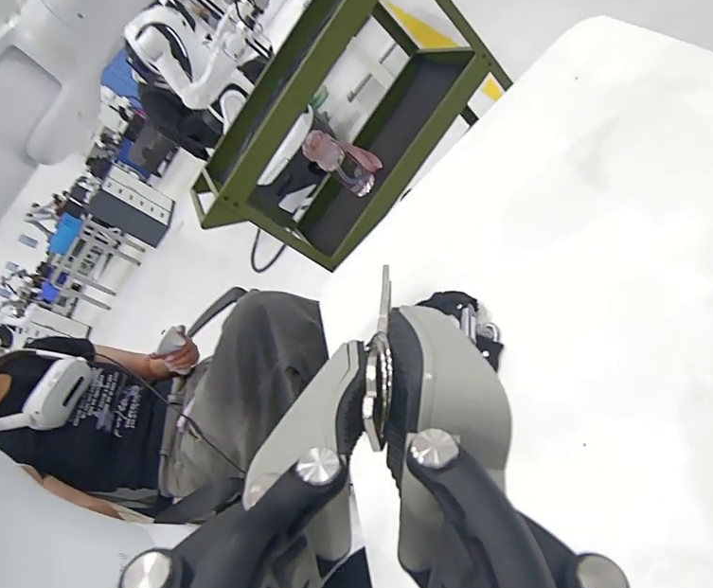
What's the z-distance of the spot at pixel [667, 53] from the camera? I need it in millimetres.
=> 493 mm.
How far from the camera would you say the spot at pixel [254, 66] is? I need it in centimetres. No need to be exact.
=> 209 cm.
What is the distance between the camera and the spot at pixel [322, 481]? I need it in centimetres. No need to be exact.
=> 8 cm.
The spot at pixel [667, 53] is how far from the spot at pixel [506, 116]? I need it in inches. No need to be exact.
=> 9 in.
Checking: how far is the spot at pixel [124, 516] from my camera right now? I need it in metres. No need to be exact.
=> 0.89 m.
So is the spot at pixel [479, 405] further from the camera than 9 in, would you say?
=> No.
